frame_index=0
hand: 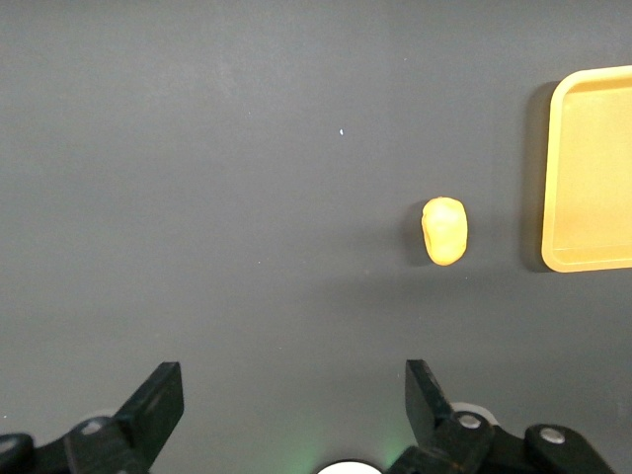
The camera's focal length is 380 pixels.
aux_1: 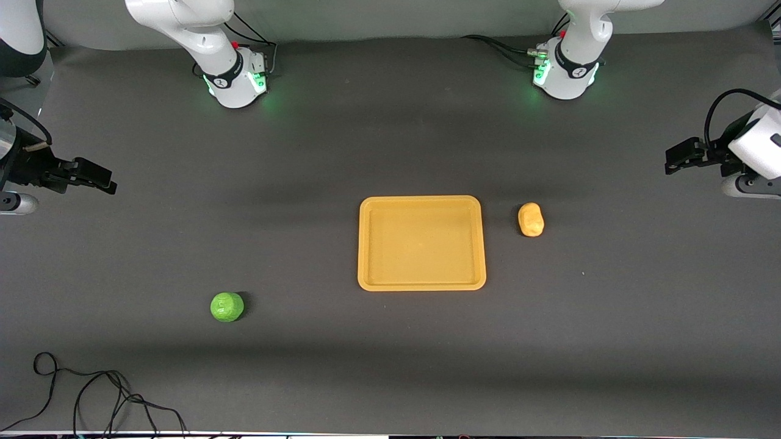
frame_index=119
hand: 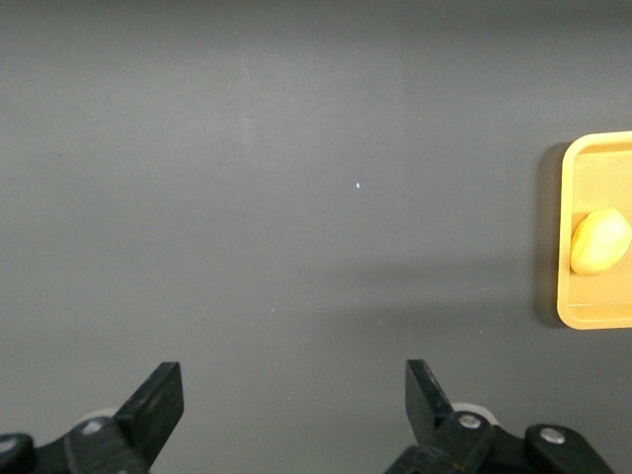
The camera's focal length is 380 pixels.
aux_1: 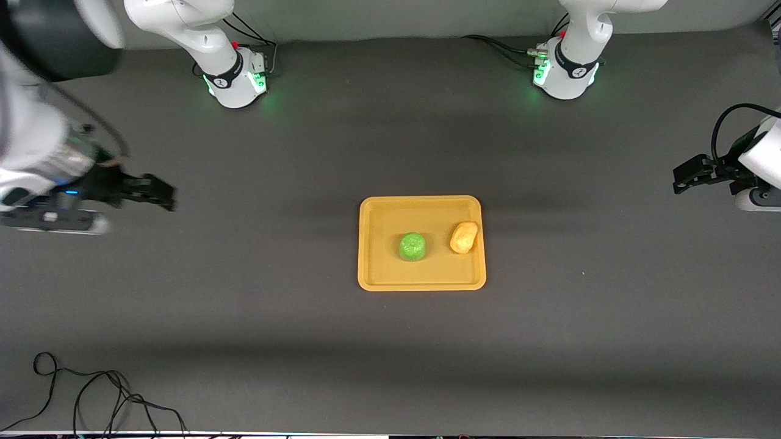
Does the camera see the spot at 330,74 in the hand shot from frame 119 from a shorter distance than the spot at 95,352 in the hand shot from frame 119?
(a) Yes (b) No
(a) Yes
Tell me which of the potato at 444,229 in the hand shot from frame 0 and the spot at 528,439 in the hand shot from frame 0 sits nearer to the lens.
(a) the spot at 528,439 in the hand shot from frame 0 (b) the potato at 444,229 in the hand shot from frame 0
(a) the spot at 528,439 in the hand shot from frame 0
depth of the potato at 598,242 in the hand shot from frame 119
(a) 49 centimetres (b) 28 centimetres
(a) 49 centimetres
